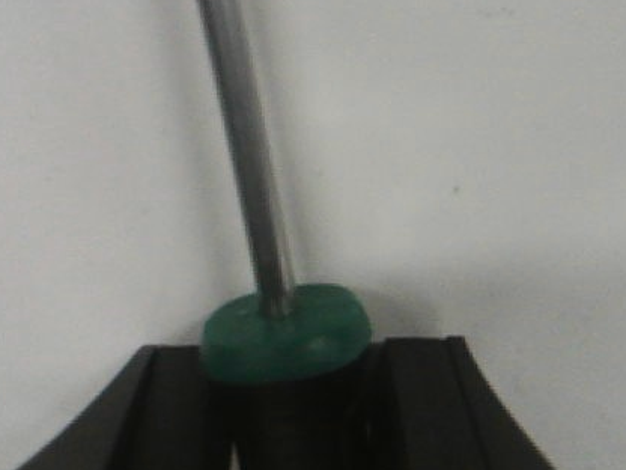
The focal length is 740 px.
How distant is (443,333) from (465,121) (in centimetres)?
3.7

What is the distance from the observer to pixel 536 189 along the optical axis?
0.123 metres

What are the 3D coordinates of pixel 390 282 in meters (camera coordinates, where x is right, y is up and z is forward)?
(0.013, -0.008, 0.127)

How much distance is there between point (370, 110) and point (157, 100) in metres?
0.034

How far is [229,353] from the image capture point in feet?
0.331

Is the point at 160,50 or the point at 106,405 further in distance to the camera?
the point at 160,50

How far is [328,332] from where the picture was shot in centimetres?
10.1

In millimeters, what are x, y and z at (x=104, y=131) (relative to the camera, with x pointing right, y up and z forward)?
(-33, 16, 117)

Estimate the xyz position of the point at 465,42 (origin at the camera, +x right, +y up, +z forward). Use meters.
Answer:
(0.024, 0.030, 0.115)

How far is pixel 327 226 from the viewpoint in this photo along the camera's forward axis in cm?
12.3

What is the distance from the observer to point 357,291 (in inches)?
4.99

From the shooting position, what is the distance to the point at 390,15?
0.114 metres

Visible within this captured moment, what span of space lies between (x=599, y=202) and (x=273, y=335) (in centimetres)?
6.0

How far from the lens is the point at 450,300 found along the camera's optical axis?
0.419 feet

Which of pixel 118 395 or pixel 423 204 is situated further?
pixel 423 204

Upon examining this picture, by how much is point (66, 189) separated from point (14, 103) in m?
0.016

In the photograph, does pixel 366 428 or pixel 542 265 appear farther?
pixel 542 265

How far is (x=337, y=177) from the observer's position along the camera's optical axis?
121mm

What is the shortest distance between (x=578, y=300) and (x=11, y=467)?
0.104 metres

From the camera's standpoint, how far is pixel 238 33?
99 millimetres
